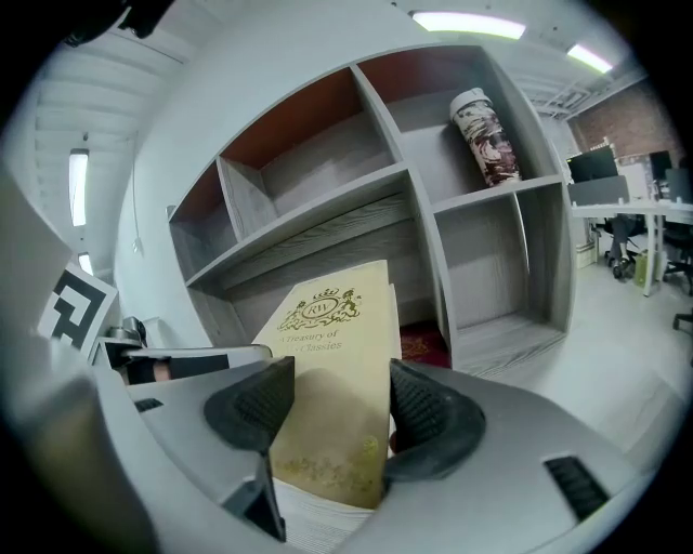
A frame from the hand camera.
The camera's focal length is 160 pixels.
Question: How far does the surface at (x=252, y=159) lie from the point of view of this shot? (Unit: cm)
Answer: It's roughly 31 centimeters from the lens.

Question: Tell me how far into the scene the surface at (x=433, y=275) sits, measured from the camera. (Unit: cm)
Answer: 25 centimeters.

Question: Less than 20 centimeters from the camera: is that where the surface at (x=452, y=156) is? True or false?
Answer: False

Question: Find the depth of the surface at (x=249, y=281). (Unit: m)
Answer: It's about 0.47 meters away.

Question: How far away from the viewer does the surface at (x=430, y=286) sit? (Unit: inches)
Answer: Maybe 12 inches.

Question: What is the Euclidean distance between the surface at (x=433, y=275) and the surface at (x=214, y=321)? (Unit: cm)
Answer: Best guess: 61 centimeters.

